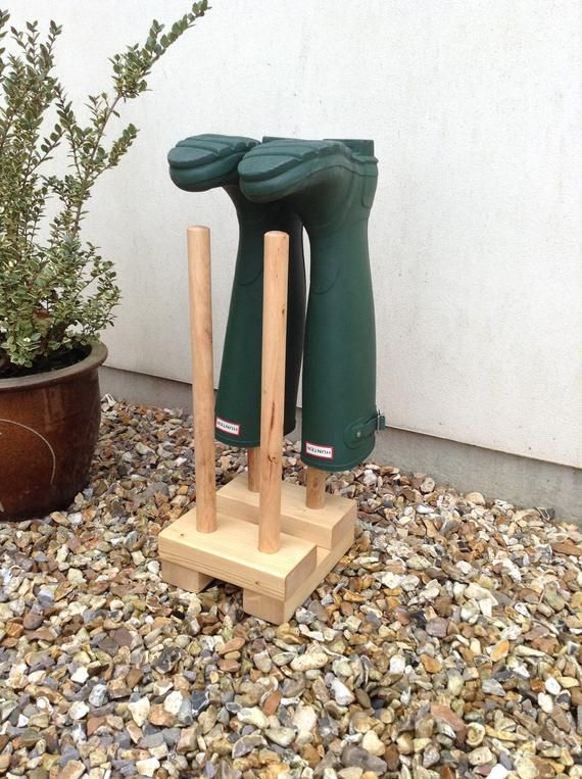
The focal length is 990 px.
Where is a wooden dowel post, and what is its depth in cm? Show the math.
Pixel: (274, 387)
Endpoints: (271, 552), (274, 231)
Apparent size = sqrt((274 - 271)**2 + (552 - 231)**2) = 321 px
Actual size ~ 36.4 cm
Distance = focal length * actual size / apparent size = 990 * 36.4 / 321 = 112.3 cm
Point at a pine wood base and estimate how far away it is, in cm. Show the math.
Pixel: (244, 555)
Endpoints: (160, 557), (352, 539)
Apparent size = sqrt((352 - 160)**2 + (557 - 539)**2) = 193 px
Actual size ~ 23.8 cm
Distance = focal length * actual size / apparent size = 990 * 23.8 / 193 = 122.1 cm
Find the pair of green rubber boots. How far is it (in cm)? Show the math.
Pixel: (333, 285)
Endpoints: (275, 141), (324, 469)
Apparent size = sqrt((324 - 275)**2 + (469 - 141)**2) = 332 px
Actual size ~ 39.0 cm
Distance = focal length * actual size / apparent size = 990 * 39.0 / 332 = 116.3 cm
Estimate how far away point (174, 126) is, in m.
1.557
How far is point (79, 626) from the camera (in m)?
1.197
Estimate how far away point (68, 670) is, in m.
1.133
